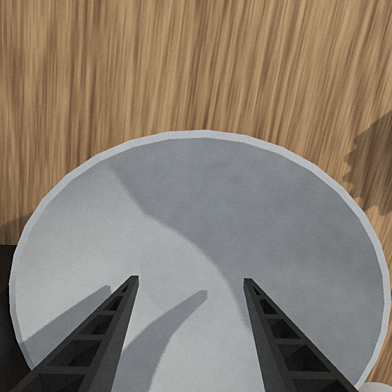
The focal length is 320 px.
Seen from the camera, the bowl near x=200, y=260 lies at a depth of 196 millimeters.
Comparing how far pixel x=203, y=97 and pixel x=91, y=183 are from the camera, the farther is pixel x=203, y=97.
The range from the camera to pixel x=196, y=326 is 208 millimeters.
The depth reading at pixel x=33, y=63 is 171 millimeters.
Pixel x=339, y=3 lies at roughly 160 millimeters from the camera.
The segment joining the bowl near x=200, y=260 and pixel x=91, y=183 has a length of 82 millimeters.
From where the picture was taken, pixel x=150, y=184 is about 171 millimeters away.
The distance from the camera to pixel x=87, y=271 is 186 millimeters.
